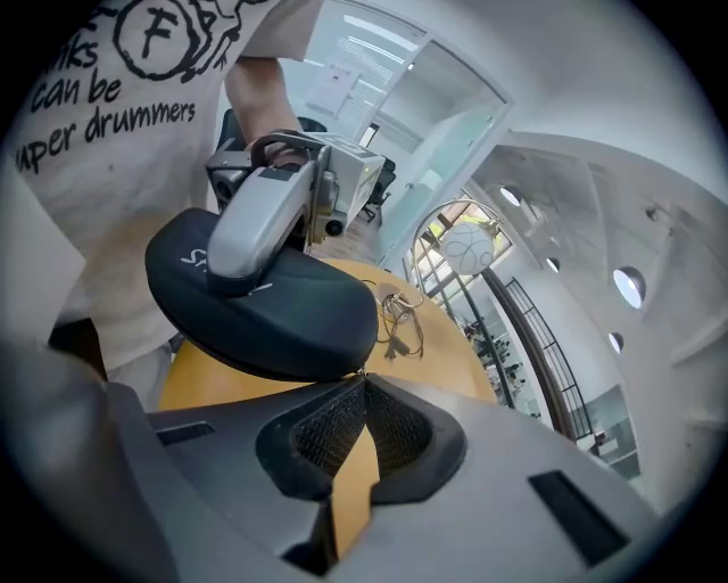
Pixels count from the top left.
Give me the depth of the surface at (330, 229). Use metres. 0.157 metres.
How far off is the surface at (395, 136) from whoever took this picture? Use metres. 3.219 metres.
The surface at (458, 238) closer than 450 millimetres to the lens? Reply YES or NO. YES.
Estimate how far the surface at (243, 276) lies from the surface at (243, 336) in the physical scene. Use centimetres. 3.0 centimetres.
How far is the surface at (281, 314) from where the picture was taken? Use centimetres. 7.8 centimetres.
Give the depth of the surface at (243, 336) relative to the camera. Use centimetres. 7.4 centimetres.
